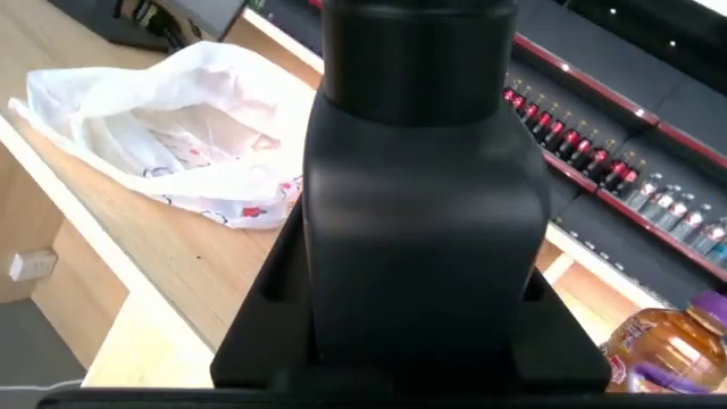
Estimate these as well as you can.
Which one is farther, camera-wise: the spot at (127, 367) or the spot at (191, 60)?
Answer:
the spot at (191, 60)
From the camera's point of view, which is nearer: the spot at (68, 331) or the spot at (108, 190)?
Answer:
the spot at (108, 190)
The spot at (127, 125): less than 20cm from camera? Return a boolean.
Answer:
false
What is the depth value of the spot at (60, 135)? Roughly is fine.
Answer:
37cm
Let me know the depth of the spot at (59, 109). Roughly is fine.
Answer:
39cm
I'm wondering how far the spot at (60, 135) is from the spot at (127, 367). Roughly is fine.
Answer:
24cm
